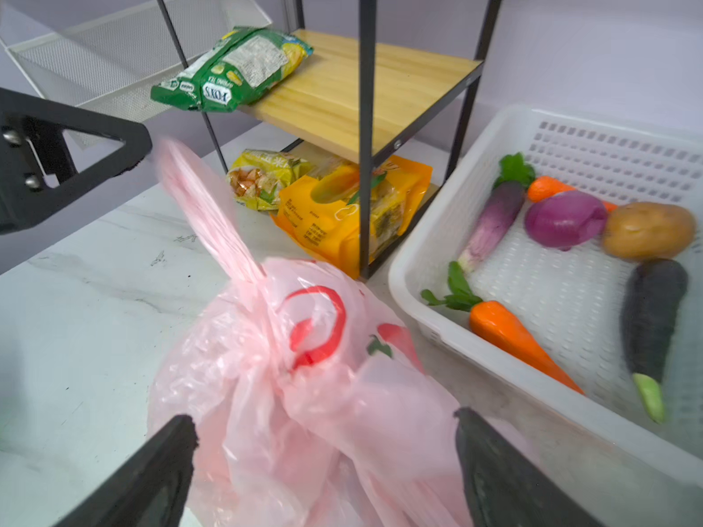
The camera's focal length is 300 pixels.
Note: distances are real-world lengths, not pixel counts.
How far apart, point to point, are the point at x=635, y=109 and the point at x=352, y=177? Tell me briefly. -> Looks like 13 inches.
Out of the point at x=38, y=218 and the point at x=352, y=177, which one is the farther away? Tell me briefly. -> The point at x=352, y=177 is further.
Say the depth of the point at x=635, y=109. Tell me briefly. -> Around 15 inches.
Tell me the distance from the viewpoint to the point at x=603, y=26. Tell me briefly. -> The camera is 14 inches from the point at x=603, y=26.
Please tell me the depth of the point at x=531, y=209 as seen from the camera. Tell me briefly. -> Around 15 inches.
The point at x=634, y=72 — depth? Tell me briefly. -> Somewhere near 14 inches.
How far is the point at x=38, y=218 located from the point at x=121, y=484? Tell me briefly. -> 6 inches
